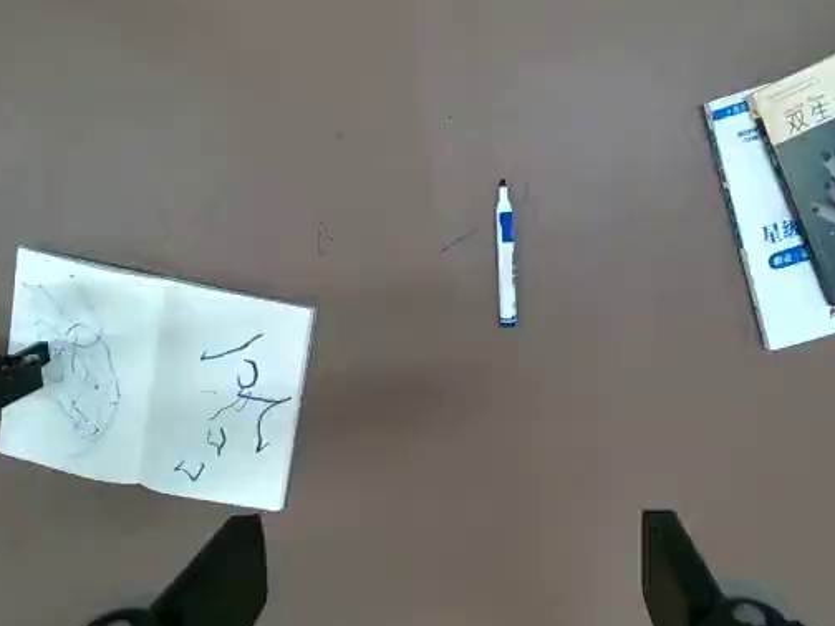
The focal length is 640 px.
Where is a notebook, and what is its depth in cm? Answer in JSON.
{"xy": [211, 371], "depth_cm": 62.1}
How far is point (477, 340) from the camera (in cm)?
61.9
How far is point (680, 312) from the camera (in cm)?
61.0
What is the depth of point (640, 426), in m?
0.627
